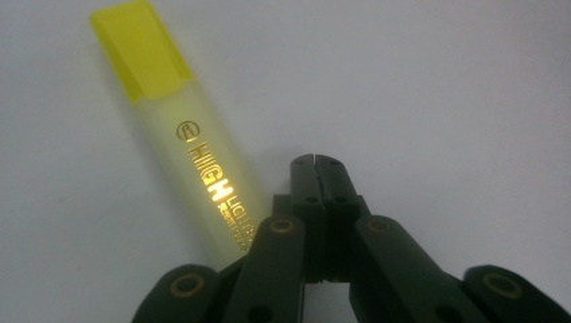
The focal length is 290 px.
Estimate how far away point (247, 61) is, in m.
0.13
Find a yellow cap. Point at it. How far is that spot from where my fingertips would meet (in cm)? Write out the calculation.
Where the fingertips would meet: at (310, 181), depth ≈ 11.4 cm
Yellow cap: at (147, 62), depth ≈ 11.1 cm
Forward = object depth - fingertip depth = 11.1 - 11.4 = -0.3 cm
Right of the fingertips ≈ -6.2 cm
Down from the fingertips ≈ -4.5 cm
Total distance = sqrt(forward^2 + right^2 + down^2) = sqrt((-0.3)^2 + (-6.2)^2 + (-4.5)^2) = 7.7 cm
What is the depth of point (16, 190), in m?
0.10
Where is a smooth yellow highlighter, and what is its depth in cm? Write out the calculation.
Location: (222, 197)
Opposite edges: (153, 142), (212, 111)
Apparent size = sqrt((212 - 153)^2 + (142 - 111)^2) = 67 px
True size ≈ 2.5 cm
Depth = focal length * true size / apparent size = 290 * 2.5 / 67 = 10.8 cm
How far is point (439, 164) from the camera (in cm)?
13.1
